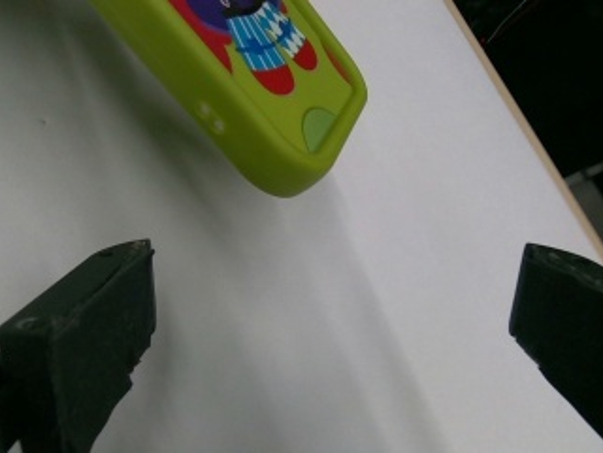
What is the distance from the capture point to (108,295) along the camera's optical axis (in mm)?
66

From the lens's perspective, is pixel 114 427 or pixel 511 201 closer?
pixel 114 427

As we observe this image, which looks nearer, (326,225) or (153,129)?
(153,129)

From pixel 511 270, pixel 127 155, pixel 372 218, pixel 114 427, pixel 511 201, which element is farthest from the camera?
pixel 511 201

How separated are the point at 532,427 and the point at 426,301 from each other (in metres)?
0.08

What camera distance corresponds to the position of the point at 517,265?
0.27 meters

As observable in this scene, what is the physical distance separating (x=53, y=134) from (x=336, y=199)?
11.8 centimetres

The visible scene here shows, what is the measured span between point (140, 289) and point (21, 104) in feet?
0.31

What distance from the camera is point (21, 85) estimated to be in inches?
5.17

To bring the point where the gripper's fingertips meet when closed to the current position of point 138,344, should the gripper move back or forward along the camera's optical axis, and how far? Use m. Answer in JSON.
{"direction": "back", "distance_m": 0.033}

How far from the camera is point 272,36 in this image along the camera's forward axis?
0.12 meters

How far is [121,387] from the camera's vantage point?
7.3cm

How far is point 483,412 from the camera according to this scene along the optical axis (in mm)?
191

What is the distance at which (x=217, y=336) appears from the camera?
0.441ft

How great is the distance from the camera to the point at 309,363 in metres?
0.15

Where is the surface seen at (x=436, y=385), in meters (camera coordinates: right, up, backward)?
(0.059, -0.070, -0.181)

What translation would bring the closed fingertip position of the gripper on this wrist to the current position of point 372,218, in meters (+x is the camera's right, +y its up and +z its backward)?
(0.029, 0.011, -0.092)

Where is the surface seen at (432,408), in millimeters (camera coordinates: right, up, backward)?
(55, -77, -174)

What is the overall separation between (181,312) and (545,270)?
102 millimetres

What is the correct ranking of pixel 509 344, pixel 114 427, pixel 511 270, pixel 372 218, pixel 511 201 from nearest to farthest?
pixel 114 427
pixel 372 218
pixel 509 344
pixel 511 270
pixel 511 201

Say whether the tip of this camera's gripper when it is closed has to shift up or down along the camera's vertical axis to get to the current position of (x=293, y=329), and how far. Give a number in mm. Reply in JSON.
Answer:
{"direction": "down", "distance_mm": 32}

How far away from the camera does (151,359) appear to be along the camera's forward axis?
0.12 meters

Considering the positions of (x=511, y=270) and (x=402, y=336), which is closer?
(x=402, y=336)

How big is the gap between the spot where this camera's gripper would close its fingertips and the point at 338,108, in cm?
4.4

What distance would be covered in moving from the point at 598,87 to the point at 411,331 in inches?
45.89

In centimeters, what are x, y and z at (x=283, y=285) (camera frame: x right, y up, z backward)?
(-0.7, -2.3, -15.8)
